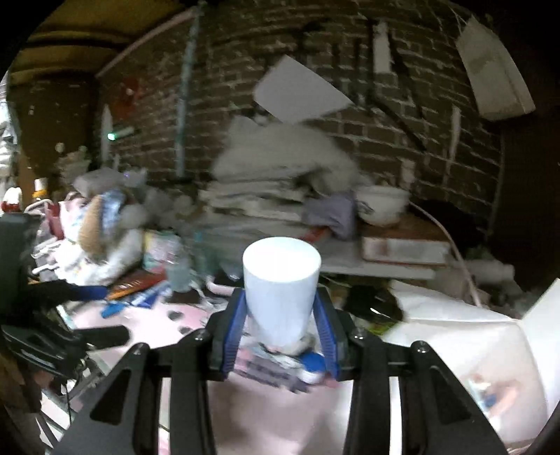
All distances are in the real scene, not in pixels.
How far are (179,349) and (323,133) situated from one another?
577mm

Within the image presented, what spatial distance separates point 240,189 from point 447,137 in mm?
647

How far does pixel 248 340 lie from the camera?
0.301 meters

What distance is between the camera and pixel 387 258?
0.334 m

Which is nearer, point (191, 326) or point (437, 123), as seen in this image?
point (191, 326)

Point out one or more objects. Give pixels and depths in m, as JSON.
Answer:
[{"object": "white cylindrical cup", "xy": [280, 280], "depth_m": 0.090}, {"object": "pink desk mat", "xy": [252, 412], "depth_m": 0.189}]

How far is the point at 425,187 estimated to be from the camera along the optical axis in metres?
0.548

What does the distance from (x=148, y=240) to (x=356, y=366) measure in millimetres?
473

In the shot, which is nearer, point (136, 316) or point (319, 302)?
point (319, 302)

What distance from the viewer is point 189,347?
0.213ft

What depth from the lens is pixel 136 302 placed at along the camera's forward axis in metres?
0.330

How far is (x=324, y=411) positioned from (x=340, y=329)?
0.208m

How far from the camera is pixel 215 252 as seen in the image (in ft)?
1.355

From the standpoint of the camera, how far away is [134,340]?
0.840 feet

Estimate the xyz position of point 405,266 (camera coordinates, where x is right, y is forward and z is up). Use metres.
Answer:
(0.213, 0.318, -0.050)

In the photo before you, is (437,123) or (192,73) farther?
(192,73)

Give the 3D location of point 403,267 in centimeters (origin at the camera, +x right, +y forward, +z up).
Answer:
(20.9, 31.8, -5.2)

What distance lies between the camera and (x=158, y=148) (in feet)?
2.771
